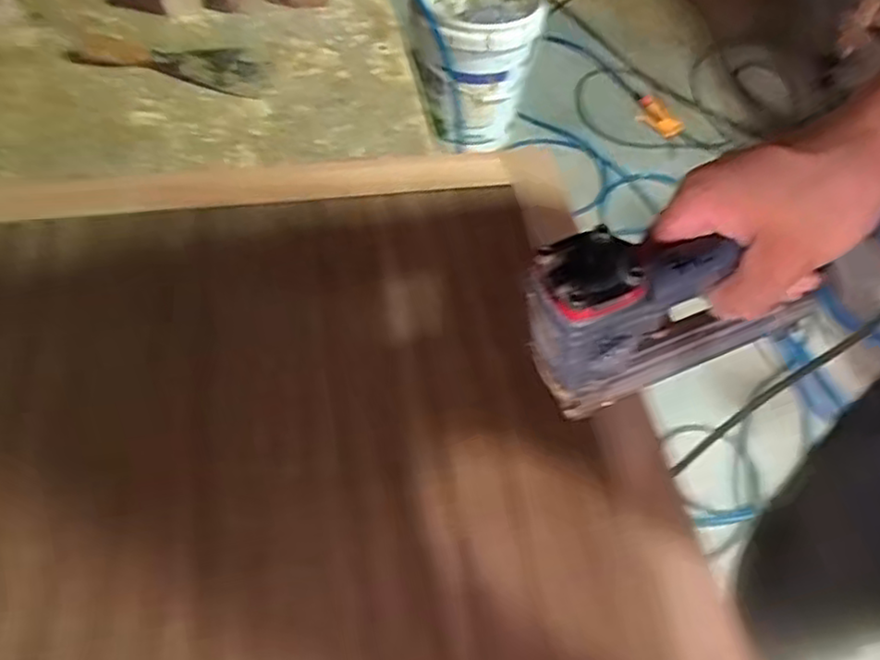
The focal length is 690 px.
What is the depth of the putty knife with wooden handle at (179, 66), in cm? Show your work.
Edges: (83, 40), (267, 78)
Actual span ≈ 20.2 cm
Span in the image = √((267 - 83)² + (78 - 40)²) = 188 px
Depth = focal length · actual span / span in the image = 690 · 20.2 / 188 = 74.1 cm
